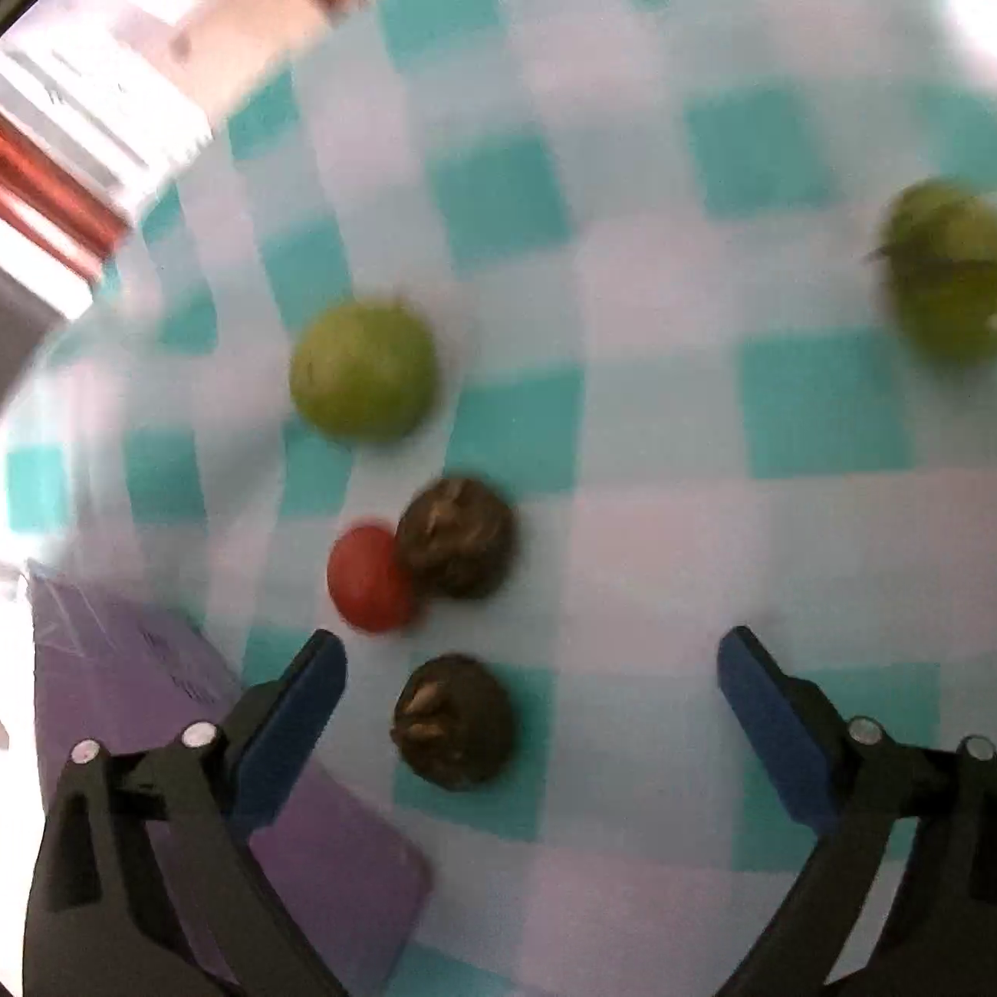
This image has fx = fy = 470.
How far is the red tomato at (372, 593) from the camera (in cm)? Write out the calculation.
Actual size ~ 3.6 cm
Endpoints: (349, 529), (386, 631)
Apparent size = sqrt((386 - 349)**2 + (631 - 529)**2) = 109 px
Distance = focal length * actual size / apparent size = 470 * 3.6 / 109 = 15.5 cm
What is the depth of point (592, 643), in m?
0.13
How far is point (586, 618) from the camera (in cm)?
13.4
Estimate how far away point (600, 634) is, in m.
0.13
